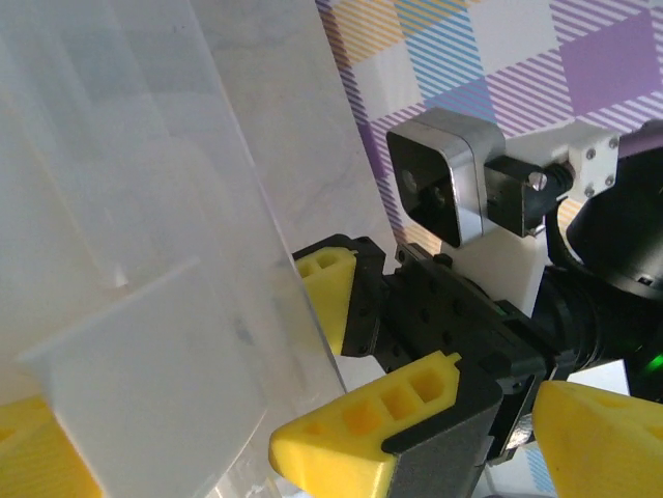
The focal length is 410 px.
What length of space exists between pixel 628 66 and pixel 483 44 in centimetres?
16.7

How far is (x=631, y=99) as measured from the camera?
0.476 metres

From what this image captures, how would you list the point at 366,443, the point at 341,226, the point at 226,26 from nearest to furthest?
the point at 366,443 < the point at 226,26 < the point at 341,226

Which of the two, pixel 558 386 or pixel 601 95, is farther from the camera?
pixel 601 95

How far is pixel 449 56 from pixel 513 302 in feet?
1.615

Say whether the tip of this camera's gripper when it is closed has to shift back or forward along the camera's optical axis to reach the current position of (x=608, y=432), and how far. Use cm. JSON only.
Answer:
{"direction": "back", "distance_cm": 2.3}

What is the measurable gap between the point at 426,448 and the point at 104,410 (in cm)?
8.1

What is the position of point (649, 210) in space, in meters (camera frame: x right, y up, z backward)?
(0.127, 0.016, -0.158)

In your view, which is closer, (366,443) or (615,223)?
(366,443)

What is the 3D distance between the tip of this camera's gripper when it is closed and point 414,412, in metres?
0.035

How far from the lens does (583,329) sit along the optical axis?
0.594 ft

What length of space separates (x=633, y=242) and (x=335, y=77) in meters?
0.449

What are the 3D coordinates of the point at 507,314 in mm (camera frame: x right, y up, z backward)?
(66, -23, -147)

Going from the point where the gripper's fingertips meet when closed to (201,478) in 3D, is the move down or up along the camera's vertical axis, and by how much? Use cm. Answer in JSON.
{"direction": "down", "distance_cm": 1.9}

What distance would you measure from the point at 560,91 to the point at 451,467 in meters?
0.534

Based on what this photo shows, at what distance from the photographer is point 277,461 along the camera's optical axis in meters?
0.122

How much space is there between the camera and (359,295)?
194 millimetres

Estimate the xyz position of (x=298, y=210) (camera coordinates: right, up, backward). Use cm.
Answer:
(-2.8, 4.1, -42.0)

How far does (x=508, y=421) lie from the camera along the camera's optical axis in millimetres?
134

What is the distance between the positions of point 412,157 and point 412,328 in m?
0.080

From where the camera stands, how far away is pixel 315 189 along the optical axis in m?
0.451

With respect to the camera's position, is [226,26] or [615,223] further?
[226,26]

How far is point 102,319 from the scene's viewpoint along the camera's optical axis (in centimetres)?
7.9

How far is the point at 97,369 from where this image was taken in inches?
3.00

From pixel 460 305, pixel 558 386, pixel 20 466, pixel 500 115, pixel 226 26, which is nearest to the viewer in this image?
pixel 20 466

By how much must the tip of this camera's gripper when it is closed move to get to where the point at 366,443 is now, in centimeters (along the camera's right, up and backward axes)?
(1.0, -1.8, -1.9)

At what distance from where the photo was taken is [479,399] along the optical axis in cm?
11.5
